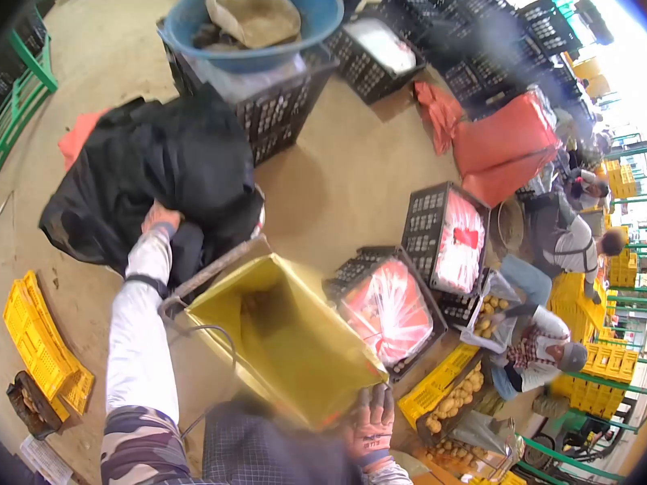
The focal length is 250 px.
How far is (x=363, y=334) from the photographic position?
2.927 ft

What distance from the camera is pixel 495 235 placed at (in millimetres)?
1481

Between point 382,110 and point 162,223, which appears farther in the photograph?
point 382,110

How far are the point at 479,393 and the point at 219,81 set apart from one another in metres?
2.169

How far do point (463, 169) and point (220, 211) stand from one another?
57.92 inches

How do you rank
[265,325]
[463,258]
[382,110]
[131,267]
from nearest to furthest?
[131,267] < [265,325] < [463,258] < [382,110]

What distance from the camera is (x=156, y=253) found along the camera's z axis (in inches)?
14.58

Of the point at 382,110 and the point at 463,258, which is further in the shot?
the point at 382,110

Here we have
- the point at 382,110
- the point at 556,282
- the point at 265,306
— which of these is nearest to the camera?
the point at 265,306

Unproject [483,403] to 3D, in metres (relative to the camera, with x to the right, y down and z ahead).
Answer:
(1.250, 1.256, 1.338)

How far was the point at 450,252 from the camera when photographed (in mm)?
1026

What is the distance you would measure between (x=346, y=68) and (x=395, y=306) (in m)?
1.216

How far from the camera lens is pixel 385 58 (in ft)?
3.119

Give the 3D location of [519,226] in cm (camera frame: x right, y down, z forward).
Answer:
(147.2, -12.6, 144.7)

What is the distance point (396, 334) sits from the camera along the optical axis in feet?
3.031

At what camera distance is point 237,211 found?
1.688 ft

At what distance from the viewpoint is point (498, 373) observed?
1253mm

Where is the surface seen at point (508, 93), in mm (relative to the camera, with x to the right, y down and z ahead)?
(1356, -1112, 1211)

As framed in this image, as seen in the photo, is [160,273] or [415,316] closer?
[160,273]

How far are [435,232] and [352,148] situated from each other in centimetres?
56.9

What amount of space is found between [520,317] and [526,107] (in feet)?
4.174

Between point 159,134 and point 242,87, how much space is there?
226 millimetres

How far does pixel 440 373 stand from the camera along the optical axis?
1272mm
